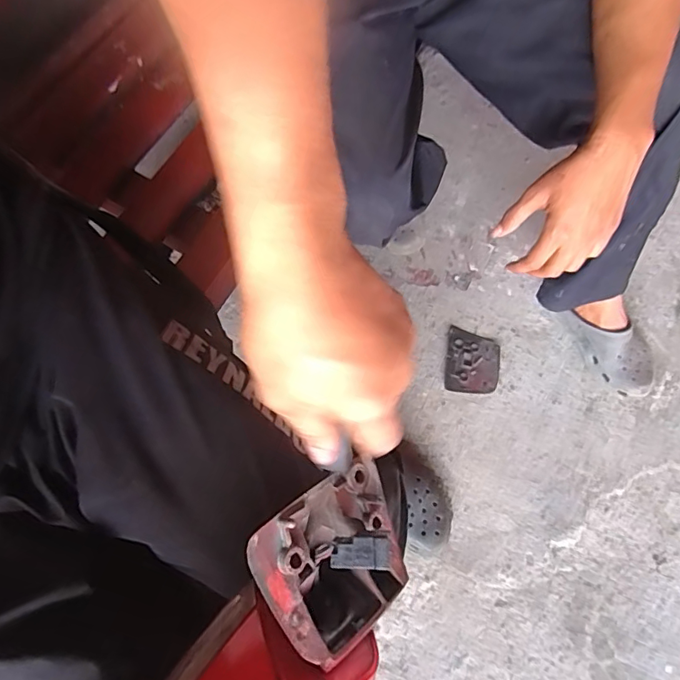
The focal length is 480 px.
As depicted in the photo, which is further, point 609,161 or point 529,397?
point 529,397

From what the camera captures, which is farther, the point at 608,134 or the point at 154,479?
the point at 608,134

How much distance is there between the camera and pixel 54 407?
335mm

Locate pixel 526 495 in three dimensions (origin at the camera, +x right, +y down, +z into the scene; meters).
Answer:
(0.341, 0.285, 0.897)

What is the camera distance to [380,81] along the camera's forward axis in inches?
20.21

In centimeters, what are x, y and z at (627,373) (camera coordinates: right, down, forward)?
(53.8, 6.3, 92.8)

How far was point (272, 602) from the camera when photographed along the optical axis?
10.27 inches

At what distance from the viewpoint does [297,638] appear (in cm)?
26.5

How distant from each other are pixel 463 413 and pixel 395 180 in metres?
0.556

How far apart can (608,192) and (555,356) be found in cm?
53.9

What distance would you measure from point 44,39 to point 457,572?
3.475 feet

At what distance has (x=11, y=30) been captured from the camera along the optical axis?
2.212ft

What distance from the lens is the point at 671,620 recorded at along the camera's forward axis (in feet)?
2.789

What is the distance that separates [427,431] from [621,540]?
390mm

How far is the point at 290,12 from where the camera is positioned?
0.604ft

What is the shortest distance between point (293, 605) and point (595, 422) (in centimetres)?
85.5

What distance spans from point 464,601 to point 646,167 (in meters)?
0.719

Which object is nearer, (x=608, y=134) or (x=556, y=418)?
(x=608, y=134)

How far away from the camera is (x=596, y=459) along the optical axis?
927 mm

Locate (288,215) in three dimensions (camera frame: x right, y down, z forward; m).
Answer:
(-0.022, -0.052, 0.202)

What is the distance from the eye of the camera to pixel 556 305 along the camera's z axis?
839 mm

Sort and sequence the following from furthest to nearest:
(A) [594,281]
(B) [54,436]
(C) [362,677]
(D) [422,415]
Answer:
(D) [422,415], (A) [594,281], (B) [54,436], (C) [362,677]

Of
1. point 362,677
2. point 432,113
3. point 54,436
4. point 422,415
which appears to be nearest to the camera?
point 362,677
